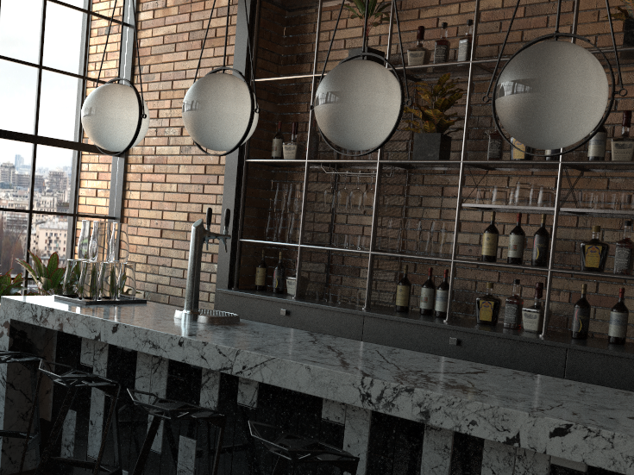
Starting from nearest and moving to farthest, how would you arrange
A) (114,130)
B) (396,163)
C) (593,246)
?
(114,130)
(593,246)
(396,163)

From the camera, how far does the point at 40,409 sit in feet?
12.7

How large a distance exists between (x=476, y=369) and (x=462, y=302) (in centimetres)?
204

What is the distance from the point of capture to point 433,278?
16.3 ft

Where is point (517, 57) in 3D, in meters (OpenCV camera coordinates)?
(0.63, -0.56, 2.46)

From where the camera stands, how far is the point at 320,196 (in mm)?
5309

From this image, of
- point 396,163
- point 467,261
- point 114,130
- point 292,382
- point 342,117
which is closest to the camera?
point 292,382

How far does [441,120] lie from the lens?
15.1 feet

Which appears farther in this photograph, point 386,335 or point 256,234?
point 256,234

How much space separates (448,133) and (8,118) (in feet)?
10.2

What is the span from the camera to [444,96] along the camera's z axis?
470 centimetres

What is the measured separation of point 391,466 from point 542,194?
215 centimetres

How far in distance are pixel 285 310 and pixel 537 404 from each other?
2866 mm

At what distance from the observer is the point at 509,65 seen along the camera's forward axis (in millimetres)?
2476

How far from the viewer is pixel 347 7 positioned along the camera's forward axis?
16.8 ft

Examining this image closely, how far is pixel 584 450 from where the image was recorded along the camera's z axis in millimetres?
2048

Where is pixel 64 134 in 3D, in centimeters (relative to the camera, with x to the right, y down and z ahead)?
(-194, -80, 580)

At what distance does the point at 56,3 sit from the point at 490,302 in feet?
12.6

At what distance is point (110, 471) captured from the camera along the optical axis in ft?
10.2

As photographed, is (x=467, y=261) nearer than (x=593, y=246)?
No

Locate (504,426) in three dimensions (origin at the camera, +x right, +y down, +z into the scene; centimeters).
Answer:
(53, 53, 218)

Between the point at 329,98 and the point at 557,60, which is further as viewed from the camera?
the point at 329,98

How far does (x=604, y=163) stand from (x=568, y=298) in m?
0.85
